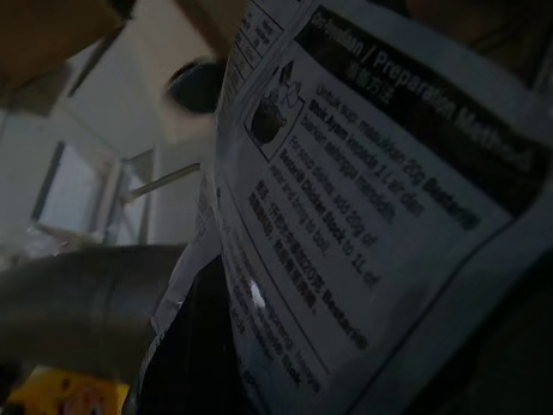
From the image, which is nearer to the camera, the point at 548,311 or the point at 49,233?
the point at 548,311

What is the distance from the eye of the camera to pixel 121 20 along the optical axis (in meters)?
0.913

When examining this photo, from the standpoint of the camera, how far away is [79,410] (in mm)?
651

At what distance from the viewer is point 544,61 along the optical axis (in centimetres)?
6.6

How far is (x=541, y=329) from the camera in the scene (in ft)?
0.198

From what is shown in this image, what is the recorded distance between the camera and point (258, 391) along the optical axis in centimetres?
6.8

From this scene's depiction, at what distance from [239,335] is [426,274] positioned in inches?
1.14

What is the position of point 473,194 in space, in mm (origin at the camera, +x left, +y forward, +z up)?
(-27, 69, 2)

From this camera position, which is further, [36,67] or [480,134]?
[36,67]

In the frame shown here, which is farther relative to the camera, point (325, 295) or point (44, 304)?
point (44, 304)

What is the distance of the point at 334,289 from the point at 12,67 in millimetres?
1050

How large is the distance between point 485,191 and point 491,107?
12 mm

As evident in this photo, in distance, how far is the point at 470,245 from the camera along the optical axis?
6.7 centimetres

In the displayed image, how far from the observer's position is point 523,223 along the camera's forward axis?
0.063 metres

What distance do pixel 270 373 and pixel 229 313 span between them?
14 mm

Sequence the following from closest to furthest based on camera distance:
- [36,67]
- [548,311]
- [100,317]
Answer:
1. [548,311]
2. [100,317]
3. [36,67]

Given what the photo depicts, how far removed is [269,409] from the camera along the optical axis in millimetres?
66

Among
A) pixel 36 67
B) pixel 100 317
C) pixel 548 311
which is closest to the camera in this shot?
pixel 548 311

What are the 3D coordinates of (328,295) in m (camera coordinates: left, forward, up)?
(-0.007, 0.066, -0.012)

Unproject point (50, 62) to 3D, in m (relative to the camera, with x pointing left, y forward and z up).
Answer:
(0.441, 0.928, 0.284)

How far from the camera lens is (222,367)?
0.070 m

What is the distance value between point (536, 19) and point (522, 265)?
0.033 meters

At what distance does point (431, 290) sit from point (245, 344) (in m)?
0.028
